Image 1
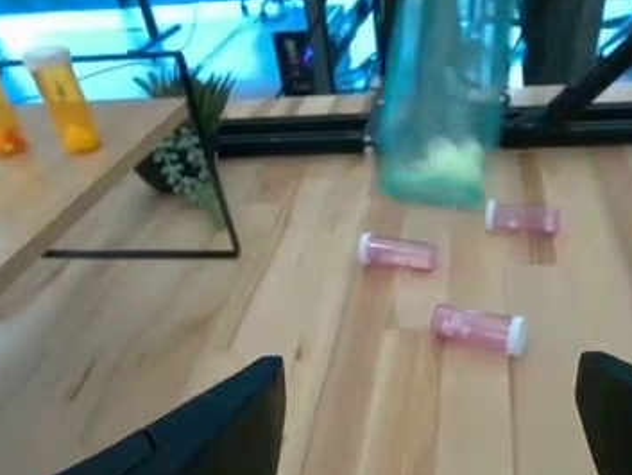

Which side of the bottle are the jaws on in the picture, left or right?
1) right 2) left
1
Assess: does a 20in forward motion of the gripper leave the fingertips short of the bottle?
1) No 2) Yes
1
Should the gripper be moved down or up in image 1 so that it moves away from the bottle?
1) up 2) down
2
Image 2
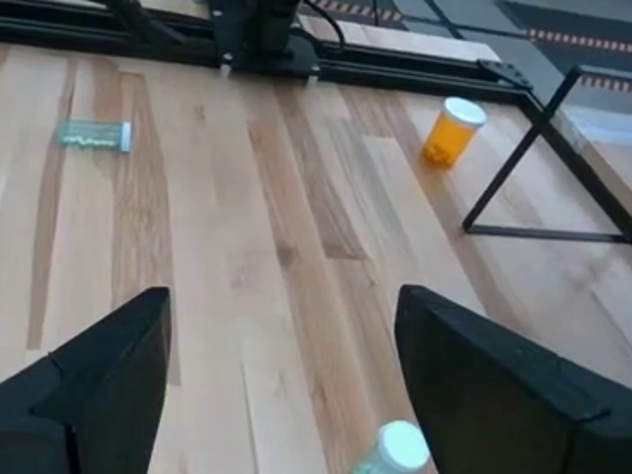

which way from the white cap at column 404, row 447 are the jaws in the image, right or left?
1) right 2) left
2
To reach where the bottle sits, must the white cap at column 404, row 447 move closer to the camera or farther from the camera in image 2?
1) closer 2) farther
2
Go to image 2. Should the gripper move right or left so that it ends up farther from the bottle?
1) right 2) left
1
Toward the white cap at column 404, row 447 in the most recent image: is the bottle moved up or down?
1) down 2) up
1
